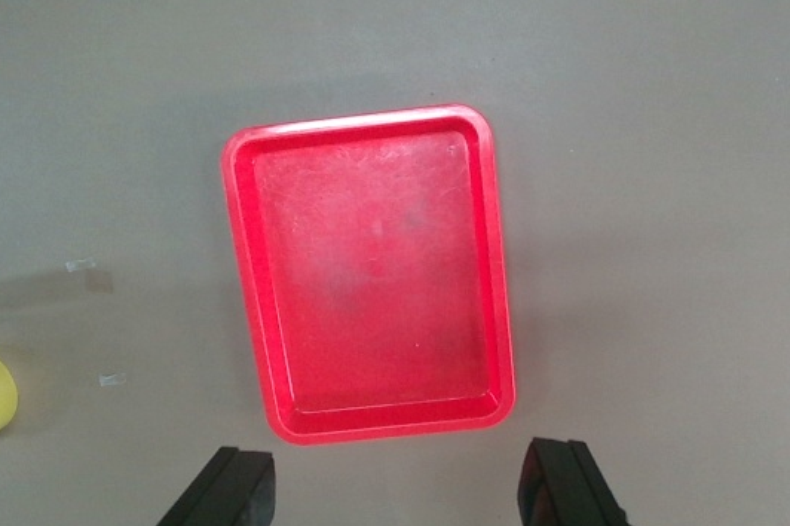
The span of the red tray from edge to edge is 0.262 m.
